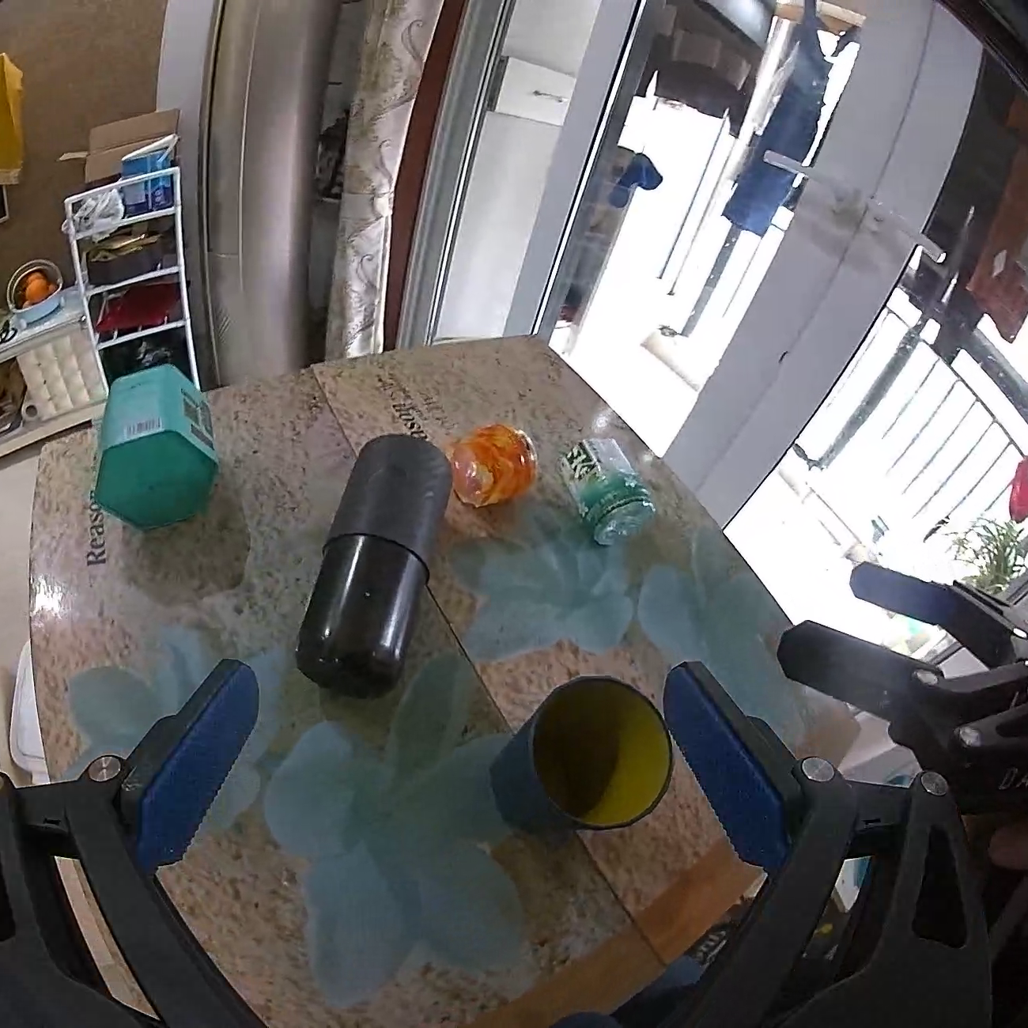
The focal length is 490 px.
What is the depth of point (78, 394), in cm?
118.3
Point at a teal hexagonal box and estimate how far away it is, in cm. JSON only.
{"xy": [160, 466], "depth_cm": 30.7}
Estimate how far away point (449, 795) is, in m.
0.28
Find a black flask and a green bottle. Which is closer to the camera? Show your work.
Black flask: pixel (375, 565), depth ≈ 29.2 cm
Green bottle: pixel (612, 497), depth ≈ 39.3 cm
Compare the depths: 29.2 < 39.3
Answer: black flask
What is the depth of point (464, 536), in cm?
40.9
